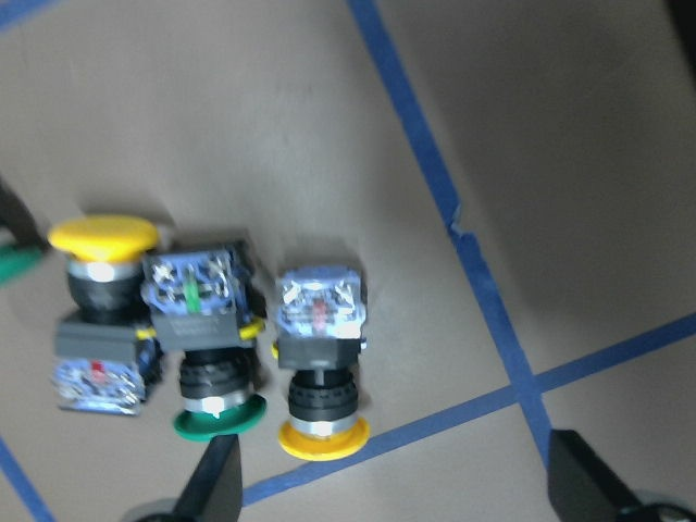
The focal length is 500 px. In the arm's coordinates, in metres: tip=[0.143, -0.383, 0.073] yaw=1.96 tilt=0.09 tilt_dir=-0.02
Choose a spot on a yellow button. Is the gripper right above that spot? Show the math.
Yellow button: at (104, 238)
Spot straight below the gripper: (384, 358)
Error right in the image ≈ -0.105 m
Error up in the image ≈ 0.063 m
Image right, in the arm's axes = (cos(yaw), sin(yaw)) = (cos(1.96), sin(1.96)) = (-0.379, 0.925)
Image up, in the arm's axes = (-sin(yaw), cos(yaw)) = (-0.925, -0.379)
Move = error right · image right + error up · image up = -0.105 · (-0.379, 0.925) + 0.063 · (-0.925, -0.379) = (-0.018, -0.121) m
Target = tip + move = (0.143, -0.383) + (-0.018, -0.121) = (0.125, -0.504) m
Length of the move = √((-0.018)² + (-0.121)²) = 0.122 m
Lined up (within 0.02 m)? 0.122 ≥ 0.02, so no
